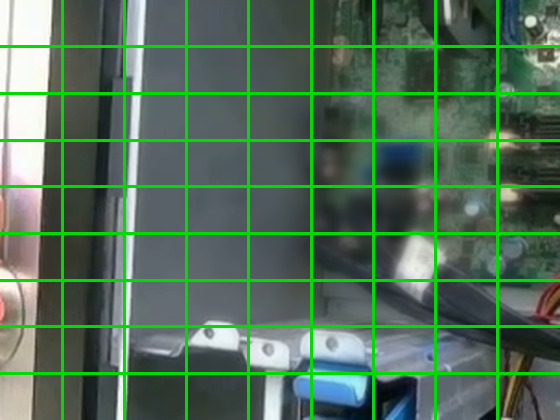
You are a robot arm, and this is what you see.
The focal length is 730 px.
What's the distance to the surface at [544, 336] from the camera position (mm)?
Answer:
218 millimeters
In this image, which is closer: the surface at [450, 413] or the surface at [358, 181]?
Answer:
The surface at [450, 413]
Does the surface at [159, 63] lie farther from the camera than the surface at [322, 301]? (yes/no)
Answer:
No
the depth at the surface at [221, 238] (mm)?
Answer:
264 millimeters
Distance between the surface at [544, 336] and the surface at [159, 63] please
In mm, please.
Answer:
145 millimeters
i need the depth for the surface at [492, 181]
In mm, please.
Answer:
279 millimeters
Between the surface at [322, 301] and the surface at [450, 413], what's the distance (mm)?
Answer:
153 millimeters
